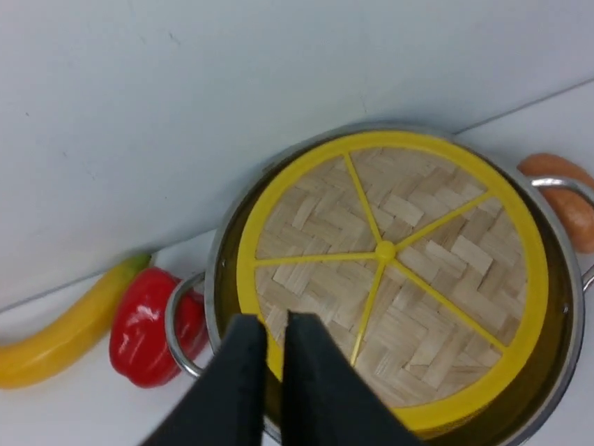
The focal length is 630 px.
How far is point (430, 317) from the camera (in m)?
0.439
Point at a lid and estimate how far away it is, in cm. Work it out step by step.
Position in the image: (390, 241)
Endpoints: (249, 216), (541, 327)
Apparent size = √((541 − 249)² + (327 − 216)²) = 312 px
Real size ≈ 22.1 cm
Distance from the camera = focal length × real size / apparent size = 630 × 22.1 / 312 = 44.6 cm
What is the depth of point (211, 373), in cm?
9.2
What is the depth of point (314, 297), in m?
0.454
